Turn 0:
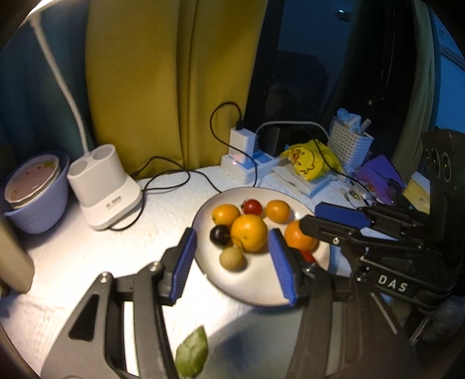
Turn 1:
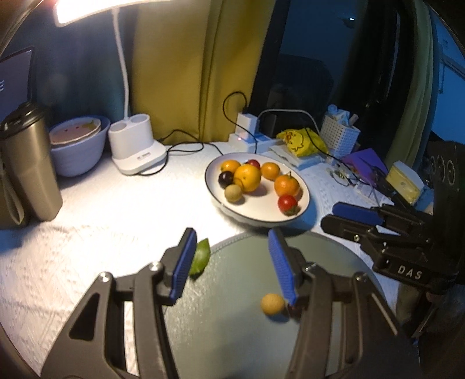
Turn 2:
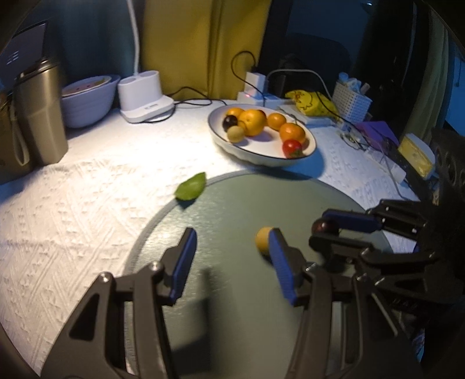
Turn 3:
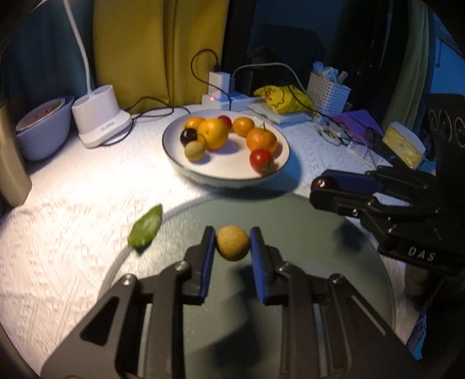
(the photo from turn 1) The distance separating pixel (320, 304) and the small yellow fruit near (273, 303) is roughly 11.3 centimeters.
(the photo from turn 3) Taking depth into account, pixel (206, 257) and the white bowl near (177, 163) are 12.2 centimeters apart.
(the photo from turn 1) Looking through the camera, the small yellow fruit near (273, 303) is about 14.2 centimeters away.
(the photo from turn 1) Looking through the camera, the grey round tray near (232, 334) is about 12.8 centimeters away.
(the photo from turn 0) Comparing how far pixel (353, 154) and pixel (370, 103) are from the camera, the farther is pixel (370, 103).
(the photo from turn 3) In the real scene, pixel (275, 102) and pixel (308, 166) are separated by 16.8 centimeters, point to point.
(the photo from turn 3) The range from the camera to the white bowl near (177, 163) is 18.4 centimeters.
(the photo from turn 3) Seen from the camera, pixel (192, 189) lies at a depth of 20.2 centimeters.
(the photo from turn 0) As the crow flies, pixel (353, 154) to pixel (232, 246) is 38.1 centimeters.
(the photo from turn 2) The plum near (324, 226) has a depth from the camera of 13.2 centimeters.
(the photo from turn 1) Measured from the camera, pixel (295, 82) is 49.6 centimeters away.
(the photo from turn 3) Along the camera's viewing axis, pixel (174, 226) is 16.2 centimeters out.
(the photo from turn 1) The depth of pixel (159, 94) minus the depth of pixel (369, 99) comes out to -39.5 centimeters.
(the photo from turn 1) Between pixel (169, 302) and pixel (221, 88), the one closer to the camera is pixel (169, 302).
